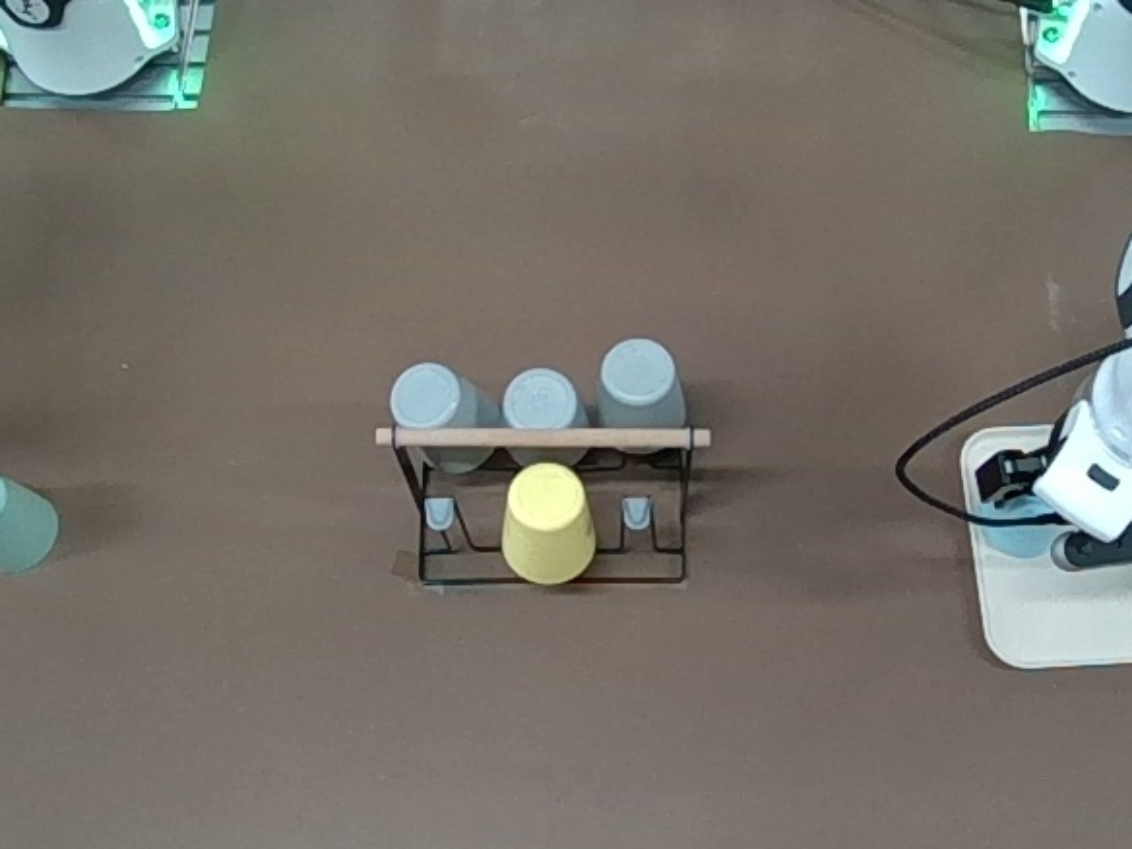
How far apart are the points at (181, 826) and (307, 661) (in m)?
0.167
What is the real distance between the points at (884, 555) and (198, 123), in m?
0.789
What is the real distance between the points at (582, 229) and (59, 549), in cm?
56.4
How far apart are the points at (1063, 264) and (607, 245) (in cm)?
43.5
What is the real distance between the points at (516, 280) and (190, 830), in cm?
57.5
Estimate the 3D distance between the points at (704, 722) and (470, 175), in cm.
58.0
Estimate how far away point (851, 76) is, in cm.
127.8
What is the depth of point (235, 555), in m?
1.118
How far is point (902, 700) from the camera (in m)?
1.072
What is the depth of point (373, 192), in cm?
123.6
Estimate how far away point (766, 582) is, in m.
1.106
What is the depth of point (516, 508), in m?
0.958
